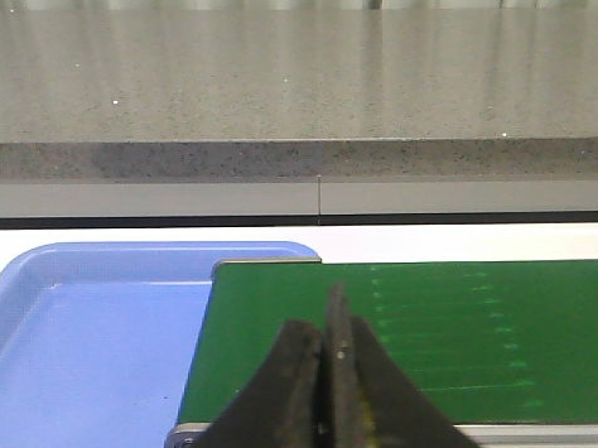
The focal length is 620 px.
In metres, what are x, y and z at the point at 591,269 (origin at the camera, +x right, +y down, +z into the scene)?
(0.205, 0.032, 0.429)

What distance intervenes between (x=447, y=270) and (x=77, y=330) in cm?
28.8

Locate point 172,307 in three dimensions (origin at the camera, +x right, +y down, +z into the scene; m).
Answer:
(-0.104, 0.068, 0.514)

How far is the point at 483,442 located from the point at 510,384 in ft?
0.121

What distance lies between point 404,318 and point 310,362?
30.3cm

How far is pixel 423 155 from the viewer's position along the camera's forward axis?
0.584m

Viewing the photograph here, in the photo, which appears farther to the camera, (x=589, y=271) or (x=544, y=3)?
(x=544, y=3)

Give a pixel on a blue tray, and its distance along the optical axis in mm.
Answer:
(56,370), 456 mm

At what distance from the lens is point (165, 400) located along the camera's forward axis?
0.425 metres

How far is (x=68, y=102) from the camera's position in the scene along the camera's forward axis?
2.239 feet

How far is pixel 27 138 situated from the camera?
1.962ft

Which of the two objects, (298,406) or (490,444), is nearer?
(298,406)

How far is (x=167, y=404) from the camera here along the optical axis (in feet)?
1.384

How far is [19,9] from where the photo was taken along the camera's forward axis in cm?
106.8

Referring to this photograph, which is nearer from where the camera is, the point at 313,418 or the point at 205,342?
the point at 313,418

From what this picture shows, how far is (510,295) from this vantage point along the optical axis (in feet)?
1.339

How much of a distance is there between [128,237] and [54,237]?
2.81 inches

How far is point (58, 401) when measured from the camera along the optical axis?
42.8 centimetres
